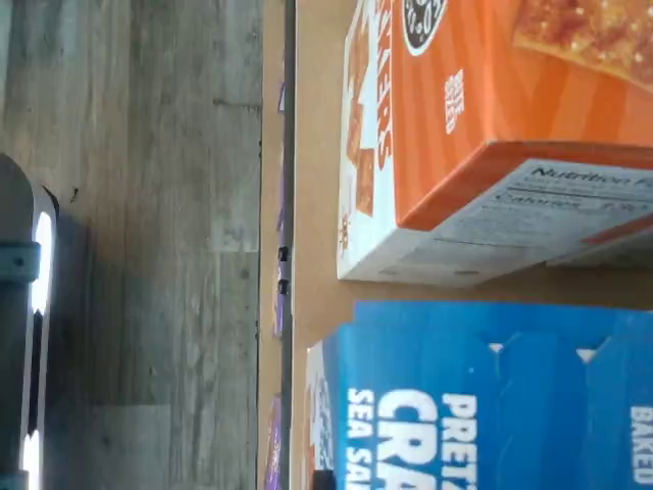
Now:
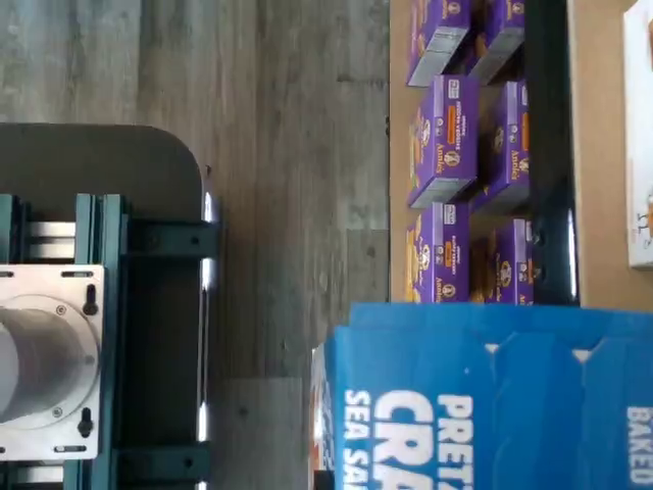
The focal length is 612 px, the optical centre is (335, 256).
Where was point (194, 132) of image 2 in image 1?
[61, 152]
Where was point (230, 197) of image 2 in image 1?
[98, 219]
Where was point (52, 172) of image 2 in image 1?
out of view
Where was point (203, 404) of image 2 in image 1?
[35, 433]
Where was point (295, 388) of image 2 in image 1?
[162, 415]
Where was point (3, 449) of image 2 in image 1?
out of view
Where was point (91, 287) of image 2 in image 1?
out of view
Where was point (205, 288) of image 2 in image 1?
[40, 311]
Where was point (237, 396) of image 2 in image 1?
[100, 425]
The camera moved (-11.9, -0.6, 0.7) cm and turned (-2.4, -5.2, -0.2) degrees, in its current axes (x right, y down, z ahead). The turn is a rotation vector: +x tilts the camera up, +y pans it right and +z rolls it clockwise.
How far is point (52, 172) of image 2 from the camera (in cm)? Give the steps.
Match in image 1: out of view, so can't triangulate
Depth by eye ≈ 69.7 cm
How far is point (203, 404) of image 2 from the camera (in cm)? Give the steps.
Match in image 1: (35, 433)
Lens distortion: small
Corrected for the turn = (35, 433) rotated by (2.4, 5.2, 0.2) degrees = (103, 398)
Parallax in x = 103 - 203 = -100 px
Pixels from centre = 103 - 335 = -232 px
Depth = (focal length * move right - pixels from centre * move ahead) / parallax = (612 * (-11.9) - (-232) * 0.7) / (-100) = (-7282.8 - (-162.4)) / (-100) = -7120.4 / (-100) = 71.2 cm
